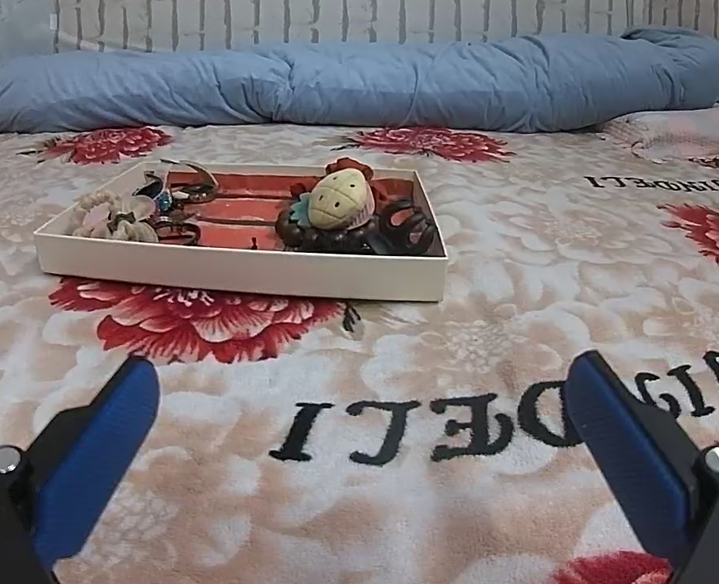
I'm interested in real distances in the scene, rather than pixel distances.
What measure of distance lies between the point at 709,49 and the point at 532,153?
58.2 cm

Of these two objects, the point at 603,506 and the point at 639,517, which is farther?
the point at 603,506

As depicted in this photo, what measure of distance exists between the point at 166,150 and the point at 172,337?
537mm

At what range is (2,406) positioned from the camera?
0.741ft

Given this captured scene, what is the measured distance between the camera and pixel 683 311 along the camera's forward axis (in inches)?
12.98

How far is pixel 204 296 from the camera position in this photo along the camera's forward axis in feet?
1.19

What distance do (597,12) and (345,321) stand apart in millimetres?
1401

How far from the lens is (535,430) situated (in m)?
0.24

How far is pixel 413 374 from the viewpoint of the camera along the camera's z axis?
0.952 feet

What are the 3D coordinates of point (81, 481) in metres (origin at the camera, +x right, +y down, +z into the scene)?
(-0.049, 0.036, 0.075)

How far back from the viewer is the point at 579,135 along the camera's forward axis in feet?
3.04

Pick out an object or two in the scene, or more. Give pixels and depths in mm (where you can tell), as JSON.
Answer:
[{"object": "dark bead bracelet", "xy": [311, 237]}, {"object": "rolled blue quilt", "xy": [319, 80], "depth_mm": 900}, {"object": "shallow white tray", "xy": [238, 278], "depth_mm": 353}, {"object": "pink pillow", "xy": [699, 132], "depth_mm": 796}, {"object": "round cream plush charm", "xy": [339, 199], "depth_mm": 403}]

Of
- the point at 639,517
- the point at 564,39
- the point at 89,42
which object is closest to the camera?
the point at 639,517

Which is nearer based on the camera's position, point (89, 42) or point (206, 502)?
point (206, 502)

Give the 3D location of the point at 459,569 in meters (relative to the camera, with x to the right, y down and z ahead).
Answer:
(0.037, 0.108, 0.167)

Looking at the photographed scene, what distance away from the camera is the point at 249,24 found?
1.21 m

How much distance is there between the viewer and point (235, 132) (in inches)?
33.65

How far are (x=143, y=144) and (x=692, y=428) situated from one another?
867 mm
